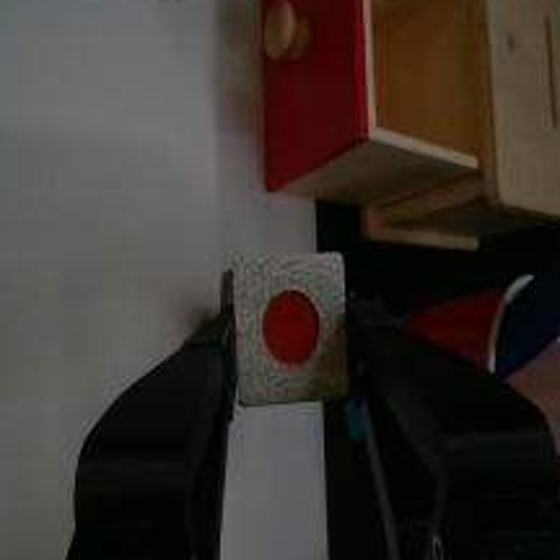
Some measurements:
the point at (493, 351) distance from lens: 21.4 cm
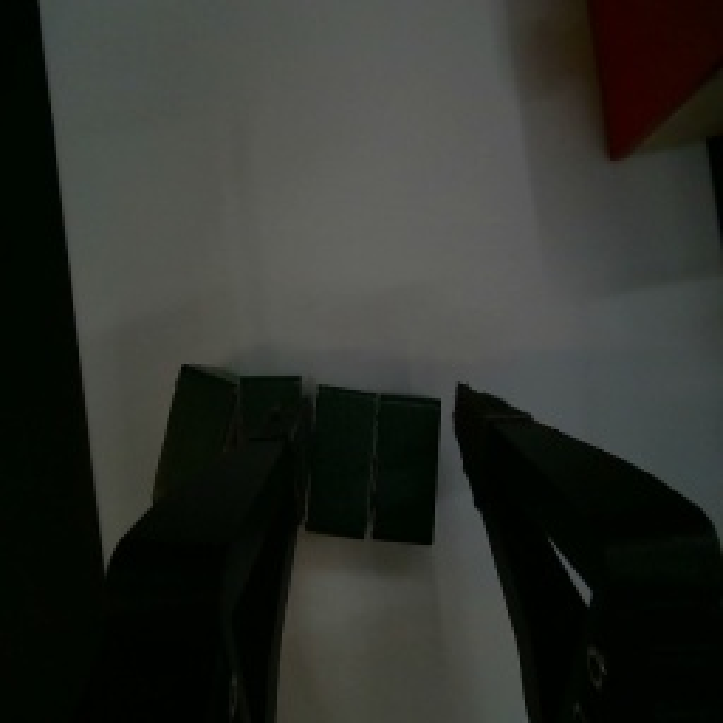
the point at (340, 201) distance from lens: 18.9 cm
